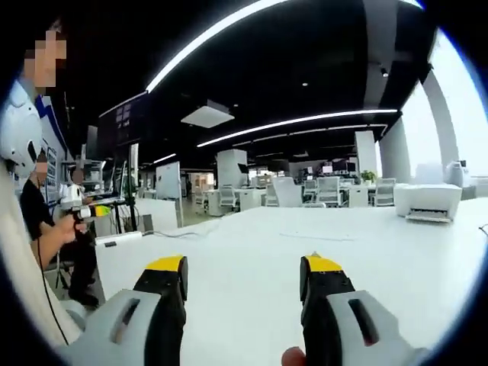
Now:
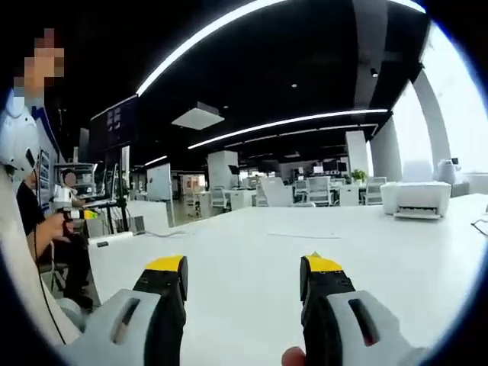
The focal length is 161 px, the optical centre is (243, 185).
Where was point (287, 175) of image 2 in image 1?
[295, 175]
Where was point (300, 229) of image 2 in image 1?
[314, 231]
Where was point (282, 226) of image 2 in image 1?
[296, 227]
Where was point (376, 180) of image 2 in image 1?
[385, 181]
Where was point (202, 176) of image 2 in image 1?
[211, 174]
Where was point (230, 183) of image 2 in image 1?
[239, 182]
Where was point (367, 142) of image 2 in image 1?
[377, 142]
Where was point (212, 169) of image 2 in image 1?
[221, 168]
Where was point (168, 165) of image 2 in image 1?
[177, 163]
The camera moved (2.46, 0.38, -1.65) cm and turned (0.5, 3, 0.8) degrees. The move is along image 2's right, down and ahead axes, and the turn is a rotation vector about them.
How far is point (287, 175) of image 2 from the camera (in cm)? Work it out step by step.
In image 1: (295, 175)
Lens distortion: small
Without the rotation = (295, 175) rotated by (-0.5, -3, -0.8) degrees = (286, 176)
Parallax in x = 286 - 287 = -1 px, too small to triangulate
Estimated depth ≈ 489.1 cm
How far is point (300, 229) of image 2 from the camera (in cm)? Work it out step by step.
In image 1: (314, 231)
Lens distortion: too large to triangulate
Estimated depth ≈ 60.4 cm
